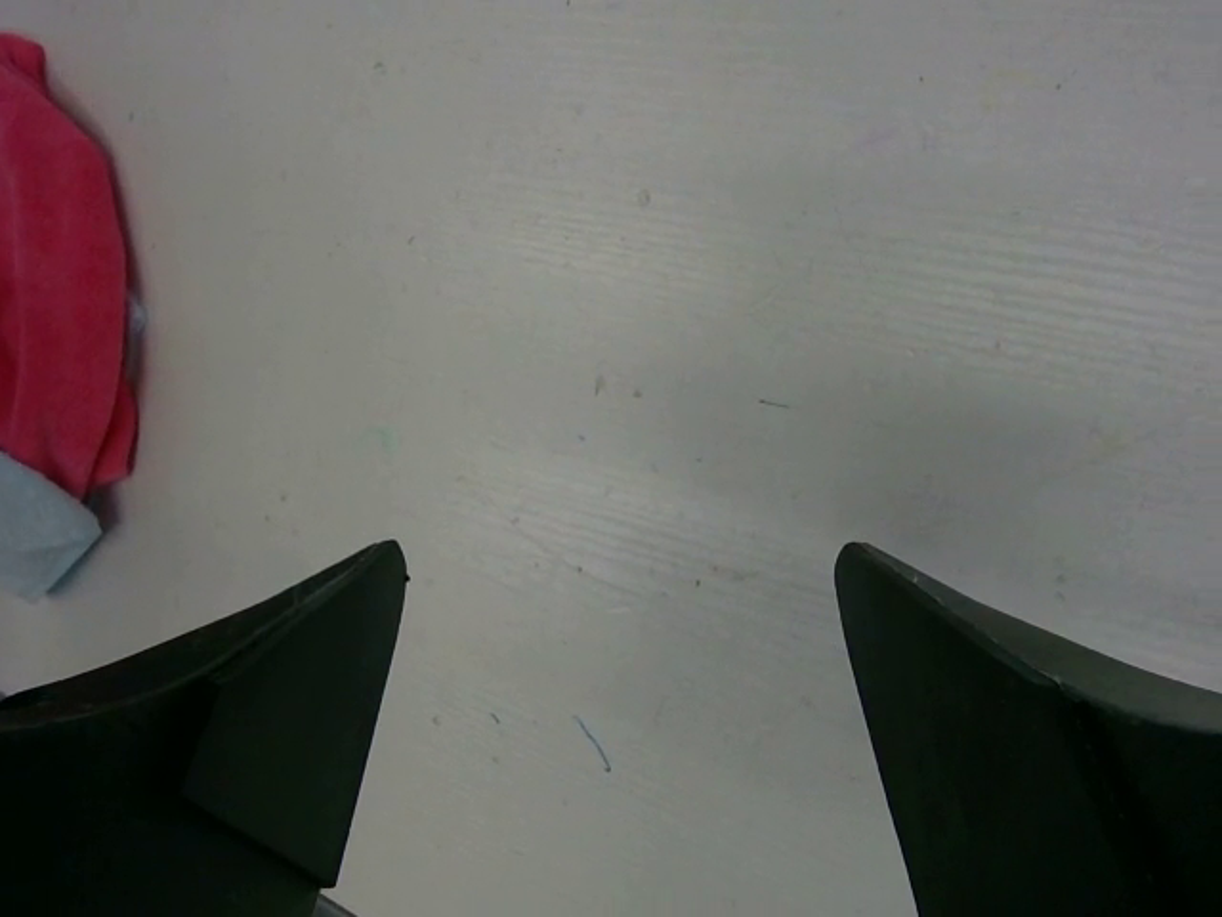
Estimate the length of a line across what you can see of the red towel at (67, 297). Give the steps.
Real size ≈ 18.2 cm
Opposite edges: (67, 117), (67, 491)
Apparent size = 491 - 117 = 374 px
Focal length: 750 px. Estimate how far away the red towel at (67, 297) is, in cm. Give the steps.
Depth = focal length × real size / apparent size = 750 × 18.2 / 374 = 36.5 cm
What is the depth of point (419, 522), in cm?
30.8
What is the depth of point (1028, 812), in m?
0.080
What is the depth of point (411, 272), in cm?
29.7
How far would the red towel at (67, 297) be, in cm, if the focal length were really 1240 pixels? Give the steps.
Depth = focal length × real size / apparent size = 1240 × 18.2 / 374 = 60.3 cm
